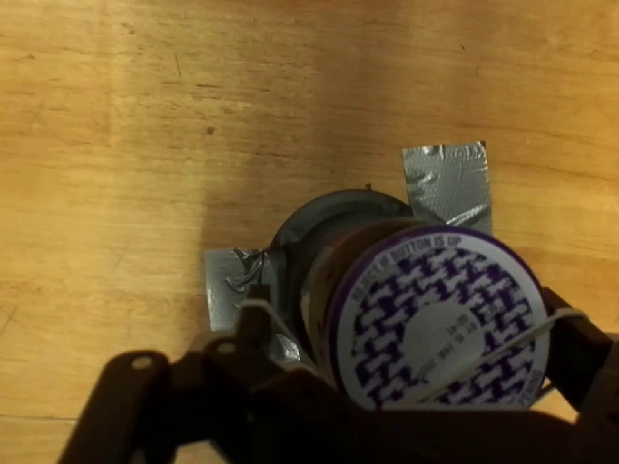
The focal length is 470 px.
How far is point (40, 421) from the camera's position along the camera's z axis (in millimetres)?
257

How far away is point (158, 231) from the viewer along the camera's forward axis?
25.6cm

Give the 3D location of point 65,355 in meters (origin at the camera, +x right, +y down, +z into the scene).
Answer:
(-0.132, 0.067, 0.256)

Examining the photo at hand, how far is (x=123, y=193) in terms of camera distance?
0.25 m

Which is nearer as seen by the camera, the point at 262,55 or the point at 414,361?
the point at 414,361

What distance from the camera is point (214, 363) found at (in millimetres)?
106

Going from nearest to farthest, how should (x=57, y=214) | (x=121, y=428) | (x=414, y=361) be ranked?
(x=121, y=428)
(x=414, y=361)
(x=57, y=214)

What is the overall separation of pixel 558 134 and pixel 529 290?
16.7cm

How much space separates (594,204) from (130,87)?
0.27 m

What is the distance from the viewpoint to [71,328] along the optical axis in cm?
25.6

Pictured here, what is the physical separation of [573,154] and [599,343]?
0.589 ft

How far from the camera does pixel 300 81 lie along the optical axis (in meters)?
0.26

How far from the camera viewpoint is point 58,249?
0.829 feet

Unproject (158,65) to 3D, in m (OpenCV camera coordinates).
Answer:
(-0.080, -0.088, 0.250)

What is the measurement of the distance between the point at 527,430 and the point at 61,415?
9.96 inches

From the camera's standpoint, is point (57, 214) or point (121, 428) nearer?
point (121, 428)

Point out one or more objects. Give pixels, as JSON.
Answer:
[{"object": "thin pale rubber band", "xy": [490, 355]}]

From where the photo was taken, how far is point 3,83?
24.6 cm
